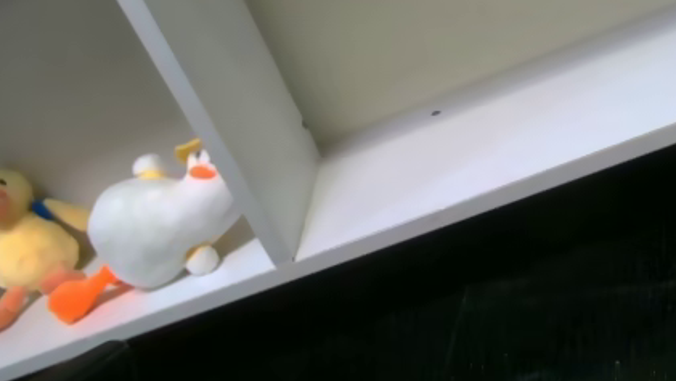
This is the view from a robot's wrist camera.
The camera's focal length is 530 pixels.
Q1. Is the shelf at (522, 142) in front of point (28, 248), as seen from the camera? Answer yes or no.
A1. yes

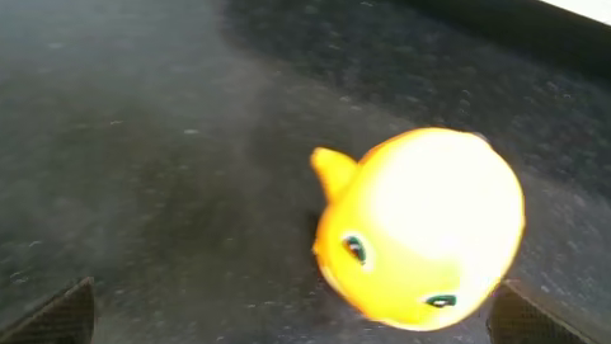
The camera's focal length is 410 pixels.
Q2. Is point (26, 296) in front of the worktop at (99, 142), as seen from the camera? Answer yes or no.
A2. yes

